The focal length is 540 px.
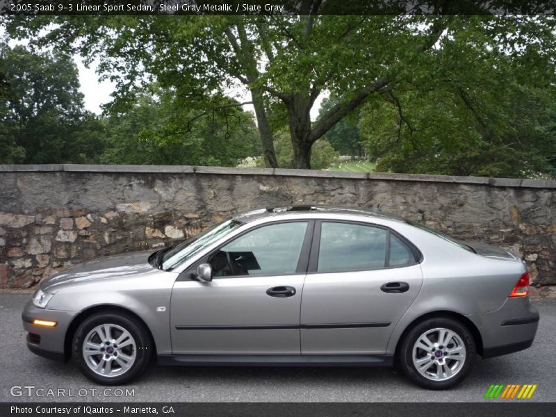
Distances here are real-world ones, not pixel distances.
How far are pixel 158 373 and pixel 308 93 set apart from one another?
12292 mm

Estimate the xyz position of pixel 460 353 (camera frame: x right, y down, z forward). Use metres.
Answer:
(1.44, 1.15, 4.27)

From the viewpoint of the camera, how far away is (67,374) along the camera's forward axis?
14.8ft

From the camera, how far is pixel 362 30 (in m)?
13.2

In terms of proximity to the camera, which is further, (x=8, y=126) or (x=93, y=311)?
(x=8, y=126)

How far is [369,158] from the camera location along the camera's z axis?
43.2 m

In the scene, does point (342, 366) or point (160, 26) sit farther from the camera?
point (160, 26)

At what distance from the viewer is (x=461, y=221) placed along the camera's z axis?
8.15 m

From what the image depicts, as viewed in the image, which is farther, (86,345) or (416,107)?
(416,107)

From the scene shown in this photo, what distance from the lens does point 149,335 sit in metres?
4.27

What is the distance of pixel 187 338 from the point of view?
14.0ft

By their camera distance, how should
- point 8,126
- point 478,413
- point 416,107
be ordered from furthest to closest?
point 8,126
point 416,107
point 478,413

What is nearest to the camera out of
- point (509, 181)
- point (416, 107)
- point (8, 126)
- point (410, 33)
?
point (509, 181)

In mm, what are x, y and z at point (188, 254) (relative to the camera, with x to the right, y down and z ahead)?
(-768, 391, 4645)

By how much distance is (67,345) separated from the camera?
4305mm

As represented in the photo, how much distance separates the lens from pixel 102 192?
804 centimetres

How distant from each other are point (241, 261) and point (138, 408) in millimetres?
1331

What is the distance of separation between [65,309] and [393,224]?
2755 mm

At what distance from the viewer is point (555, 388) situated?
436 cm

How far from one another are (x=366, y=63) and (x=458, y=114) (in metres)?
8.08

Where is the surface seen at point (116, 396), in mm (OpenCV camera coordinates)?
(-1220, 1419, 4078)

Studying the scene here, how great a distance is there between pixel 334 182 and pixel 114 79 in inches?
454

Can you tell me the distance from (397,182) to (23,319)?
5536 millimetres
